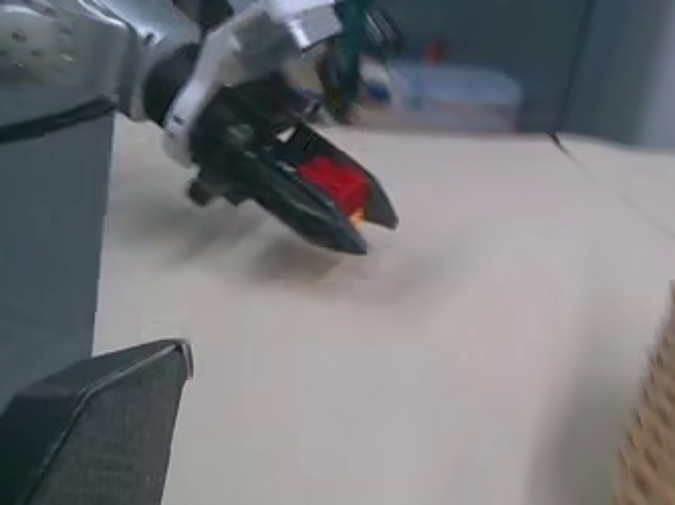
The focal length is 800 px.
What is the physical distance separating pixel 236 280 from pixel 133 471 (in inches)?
13.78

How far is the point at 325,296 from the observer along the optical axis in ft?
1.382

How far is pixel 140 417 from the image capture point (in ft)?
0.286

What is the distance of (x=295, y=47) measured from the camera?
362 mm

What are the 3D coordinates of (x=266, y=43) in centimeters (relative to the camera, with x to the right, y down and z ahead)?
(-3.0, -9.3, 36.7)

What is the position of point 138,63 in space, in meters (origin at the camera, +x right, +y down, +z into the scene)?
(-0.095, -0.091, 0.403)

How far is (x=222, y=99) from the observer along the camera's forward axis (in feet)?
1.265

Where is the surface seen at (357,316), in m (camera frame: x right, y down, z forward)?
(0.011, 0.033, 0.403)

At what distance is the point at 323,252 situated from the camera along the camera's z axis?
462mm

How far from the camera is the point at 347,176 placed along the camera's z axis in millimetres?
413

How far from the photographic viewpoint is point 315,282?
17.10 inches

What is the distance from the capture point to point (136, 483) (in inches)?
3.33

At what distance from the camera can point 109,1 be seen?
40.3cm
